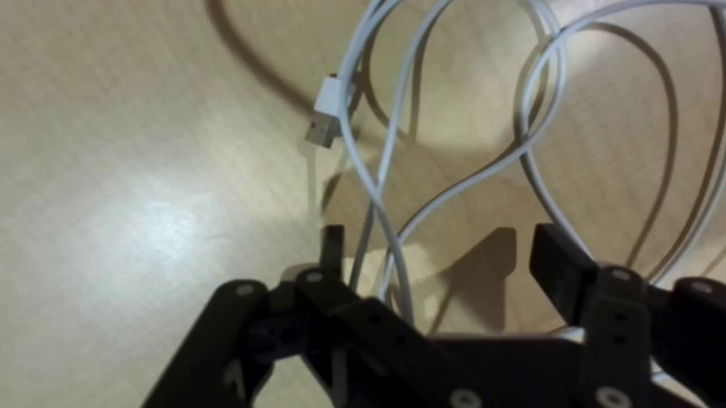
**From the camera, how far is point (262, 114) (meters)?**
approx. 0.160 meters

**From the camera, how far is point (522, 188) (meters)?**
approx. 0.172 meters

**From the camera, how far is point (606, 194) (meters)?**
approx. 0.175 meters

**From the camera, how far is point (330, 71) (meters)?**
approx. 0.158 meters

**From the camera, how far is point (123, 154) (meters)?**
approx. 0.160 meters

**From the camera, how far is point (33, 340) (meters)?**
approx. 0.174 meters

